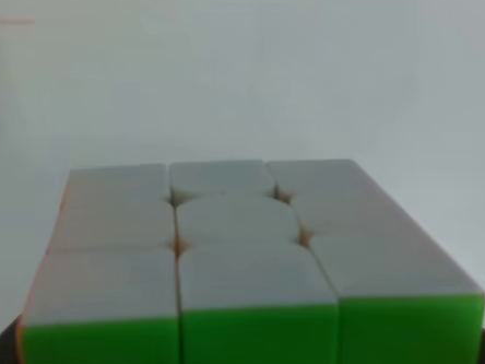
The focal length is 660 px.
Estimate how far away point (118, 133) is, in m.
0.247
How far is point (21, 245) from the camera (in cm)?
24.3
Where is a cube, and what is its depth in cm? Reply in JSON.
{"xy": [259, 309], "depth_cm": 7.5}
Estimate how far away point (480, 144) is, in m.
0.287
